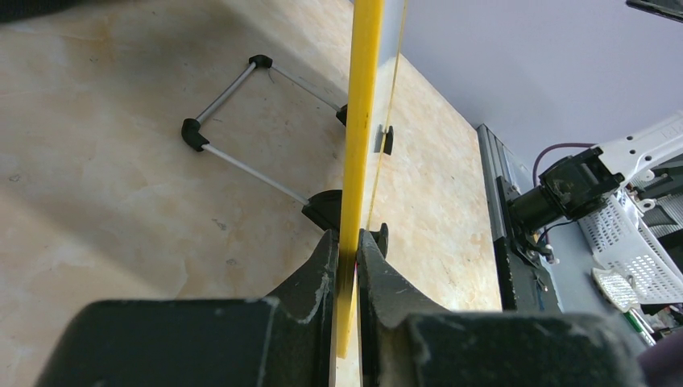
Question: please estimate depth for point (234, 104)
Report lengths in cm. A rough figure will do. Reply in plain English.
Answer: Depth: 29cm.

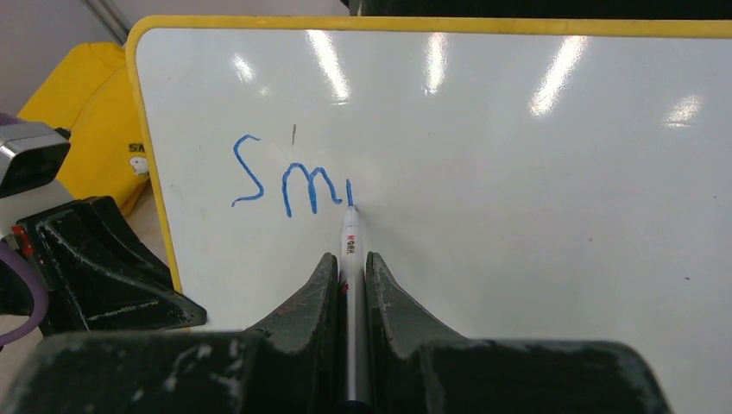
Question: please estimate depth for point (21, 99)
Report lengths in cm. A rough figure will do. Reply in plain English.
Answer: Depth: 57cm.

